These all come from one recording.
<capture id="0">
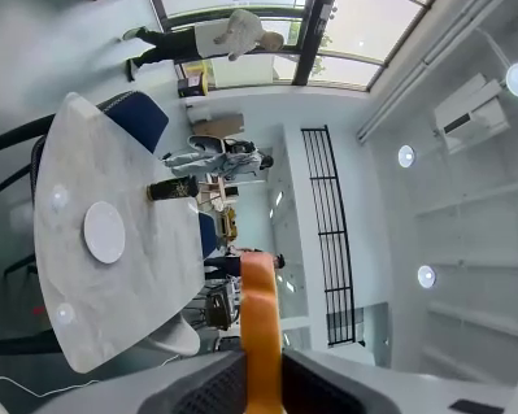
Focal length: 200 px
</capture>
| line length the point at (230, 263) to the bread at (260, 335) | 270 cm |
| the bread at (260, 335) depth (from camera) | 9 cm |
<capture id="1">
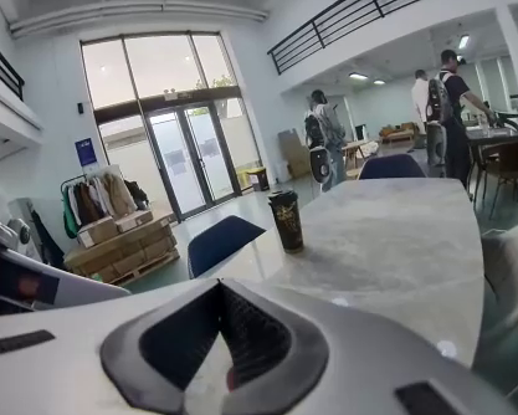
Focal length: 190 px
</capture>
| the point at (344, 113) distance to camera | 522 cm |
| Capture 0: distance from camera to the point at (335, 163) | 501 cm |
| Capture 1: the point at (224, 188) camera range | 418 cm |
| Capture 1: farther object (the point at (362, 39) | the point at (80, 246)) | the point at (362, 39) |
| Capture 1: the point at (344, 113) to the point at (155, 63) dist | 527 cm |
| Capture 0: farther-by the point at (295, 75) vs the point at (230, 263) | 126 cm |
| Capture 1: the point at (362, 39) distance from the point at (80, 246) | 571 cm |
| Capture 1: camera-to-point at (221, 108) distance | 389 cm |
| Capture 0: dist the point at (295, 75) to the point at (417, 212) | 445 cm |
